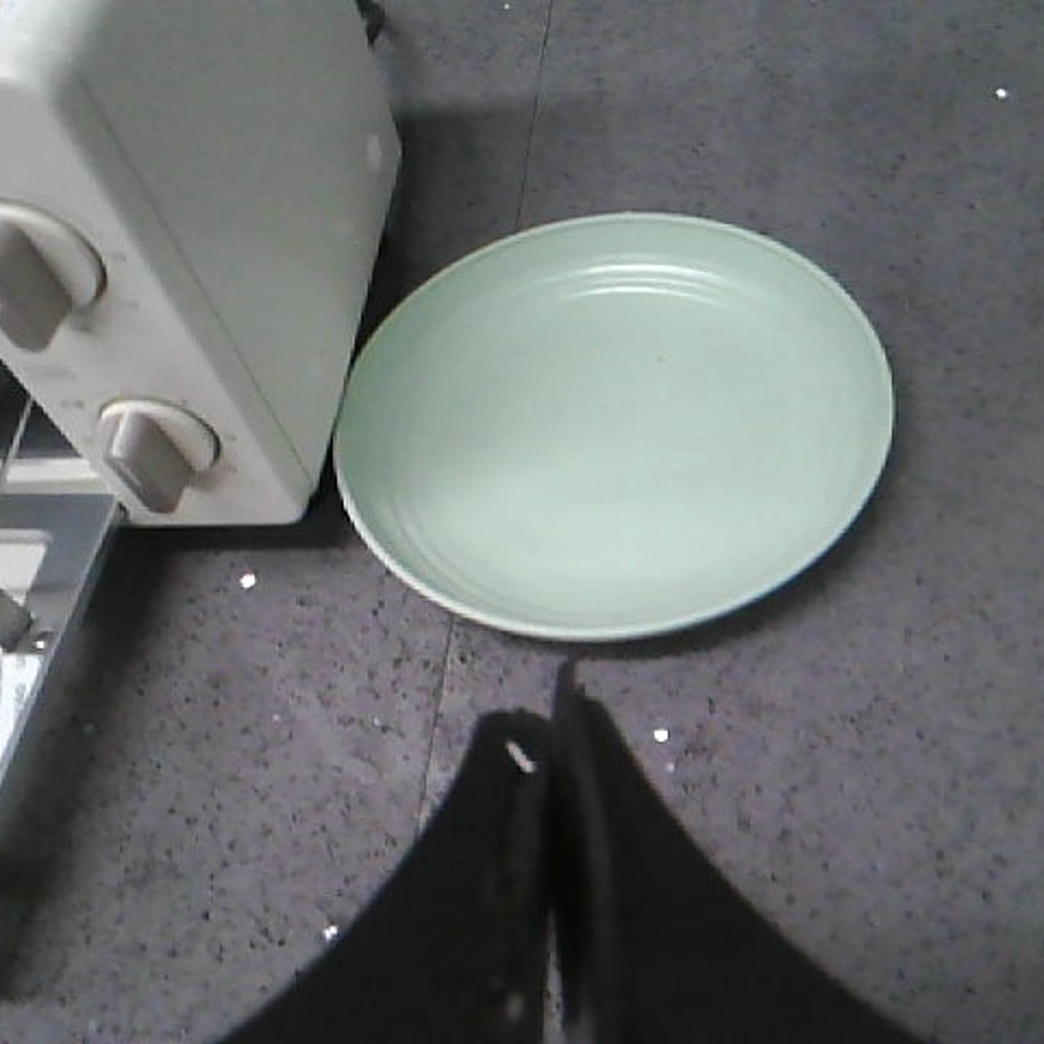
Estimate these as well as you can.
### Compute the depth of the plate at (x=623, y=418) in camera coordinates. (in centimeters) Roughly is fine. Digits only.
40

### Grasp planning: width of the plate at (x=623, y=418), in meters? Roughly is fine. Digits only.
0.19

